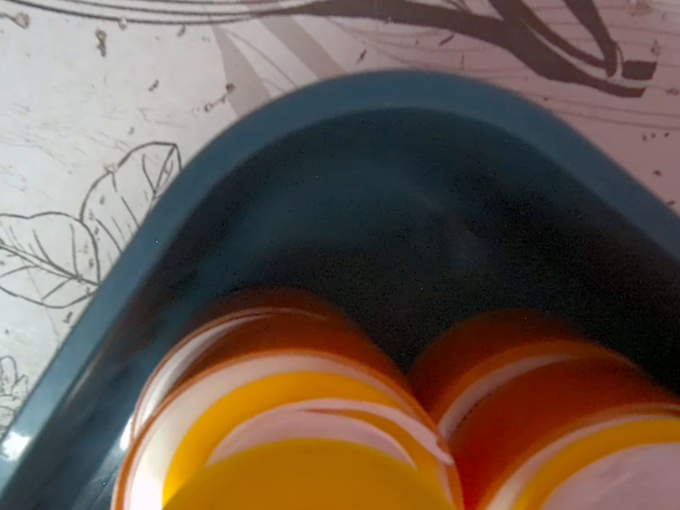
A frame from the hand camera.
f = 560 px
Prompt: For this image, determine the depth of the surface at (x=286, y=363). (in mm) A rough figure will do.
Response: 106 mm

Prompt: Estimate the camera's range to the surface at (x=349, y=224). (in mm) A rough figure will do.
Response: 157 mm

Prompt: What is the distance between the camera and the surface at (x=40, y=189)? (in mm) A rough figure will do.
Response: 152 mm

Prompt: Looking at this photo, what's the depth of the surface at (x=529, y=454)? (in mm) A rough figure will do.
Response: 115 mm

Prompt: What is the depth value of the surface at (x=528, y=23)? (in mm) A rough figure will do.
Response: 158 mm

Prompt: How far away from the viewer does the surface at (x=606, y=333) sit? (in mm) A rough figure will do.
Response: 166 mm

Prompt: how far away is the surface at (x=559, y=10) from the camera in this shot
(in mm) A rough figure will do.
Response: 158 mm

